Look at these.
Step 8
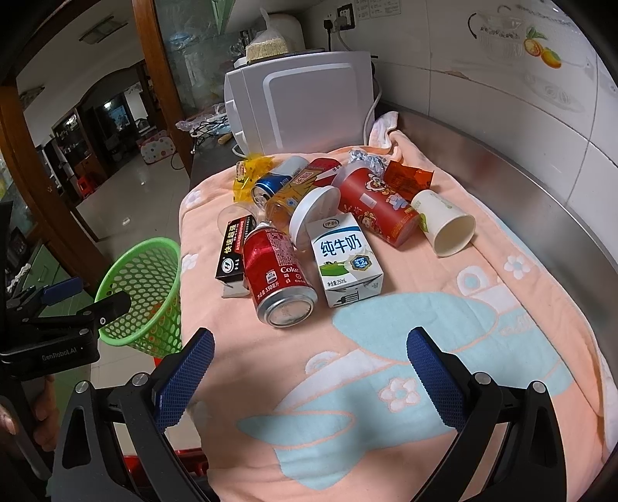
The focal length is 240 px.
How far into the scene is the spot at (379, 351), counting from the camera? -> 22.5 cm.
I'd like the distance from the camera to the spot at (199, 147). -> 76.8 cm.
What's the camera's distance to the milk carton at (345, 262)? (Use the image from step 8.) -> 25.3 cm.
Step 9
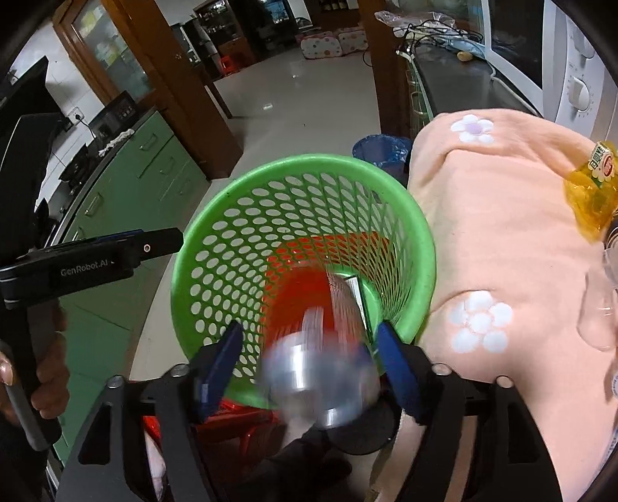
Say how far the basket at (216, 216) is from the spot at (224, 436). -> 55.2 cm.
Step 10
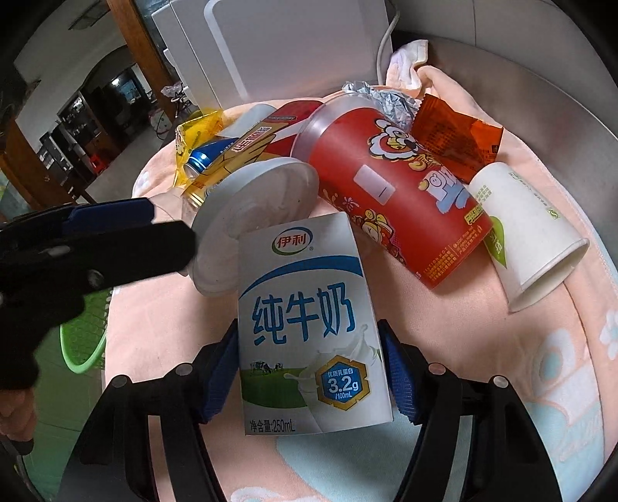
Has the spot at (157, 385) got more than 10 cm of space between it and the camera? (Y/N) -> N.
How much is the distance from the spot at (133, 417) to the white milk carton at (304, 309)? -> 8.4 cm.
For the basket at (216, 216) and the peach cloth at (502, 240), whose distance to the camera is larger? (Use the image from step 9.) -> The basket.
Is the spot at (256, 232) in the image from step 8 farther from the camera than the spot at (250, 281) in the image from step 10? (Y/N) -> Y.
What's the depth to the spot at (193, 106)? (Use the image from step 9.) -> 108.3 cm.
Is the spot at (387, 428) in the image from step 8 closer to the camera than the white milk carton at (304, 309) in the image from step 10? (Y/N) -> N.
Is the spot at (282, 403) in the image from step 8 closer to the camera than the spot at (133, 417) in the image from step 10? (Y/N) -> N.
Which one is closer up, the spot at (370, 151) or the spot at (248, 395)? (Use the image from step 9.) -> The spot at (248, 395).
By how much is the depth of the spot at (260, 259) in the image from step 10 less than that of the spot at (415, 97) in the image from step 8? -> 25.9 cm.
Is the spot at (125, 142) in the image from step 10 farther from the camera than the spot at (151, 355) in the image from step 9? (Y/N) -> Y.
